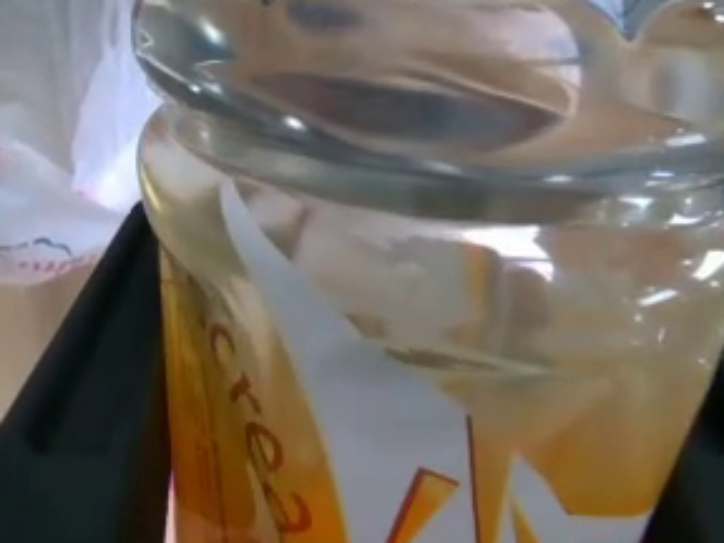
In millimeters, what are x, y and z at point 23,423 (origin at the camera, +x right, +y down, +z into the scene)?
(-34, 15, 79)

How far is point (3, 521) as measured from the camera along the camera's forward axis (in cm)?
7.0

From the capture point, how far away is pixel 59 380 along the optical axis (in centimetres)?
8.5

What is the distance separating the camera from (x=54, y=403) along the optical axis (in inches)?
3.25

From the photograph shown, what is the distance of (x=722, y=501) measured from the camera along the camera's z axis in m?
0.08

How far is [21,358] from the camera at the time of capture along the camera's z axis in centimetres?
42.9

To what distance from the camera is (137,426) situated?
0.08 m

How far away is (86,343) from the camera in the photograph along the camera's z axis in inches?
3.54

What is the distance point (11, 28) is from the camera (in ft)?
1.55

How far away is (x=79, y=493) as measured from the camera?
0.241 feet

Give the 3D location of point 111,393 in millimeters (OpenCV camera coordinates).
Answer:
(-26, 13, 85)
